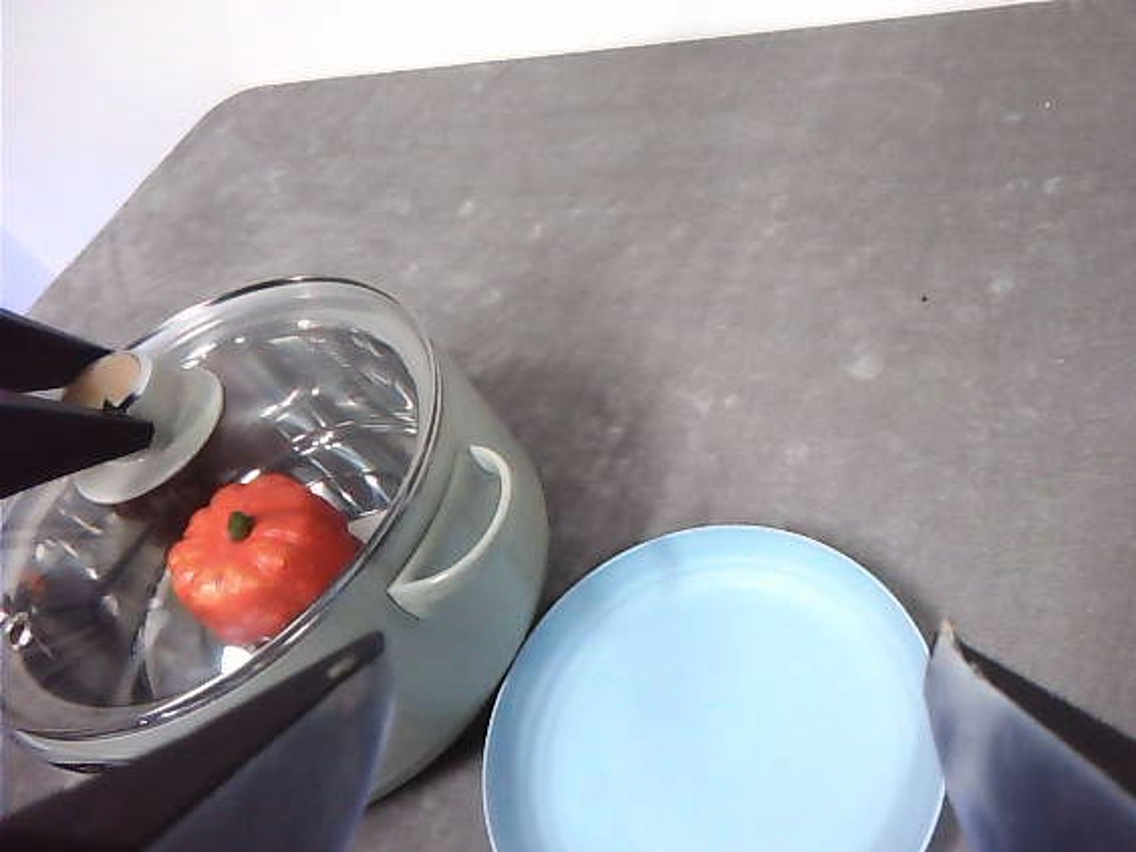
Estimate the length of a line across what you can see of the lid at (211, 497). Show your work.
Actual size ≈ 23.5 cm
Edge pixels: (23, 727), (380, 293)
Size in the image = √((380 - 23)² + (727 - 293)²) = 562 px
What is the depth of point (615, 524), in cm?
49.1
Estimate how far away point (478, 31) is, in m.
0.825
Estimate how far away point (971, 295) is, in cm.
50.7
